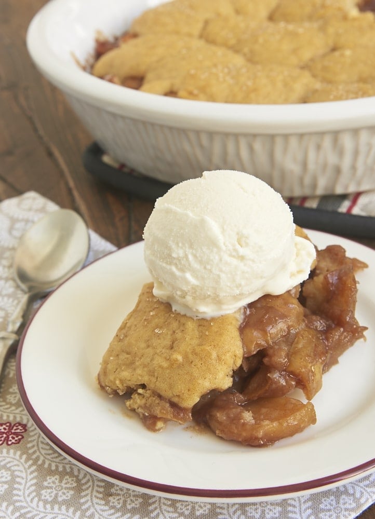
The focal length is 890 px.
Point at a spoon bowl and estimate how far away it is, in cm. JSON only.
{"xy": [50, 251], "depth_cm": 42.1}
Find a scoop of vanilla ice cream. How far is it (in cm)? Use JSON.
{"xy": [223, 245], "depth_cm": 31.7}
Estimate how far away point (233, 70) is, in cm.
45.5
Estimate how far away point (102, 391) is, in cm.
32.8
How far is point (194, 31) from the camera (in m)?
0.507
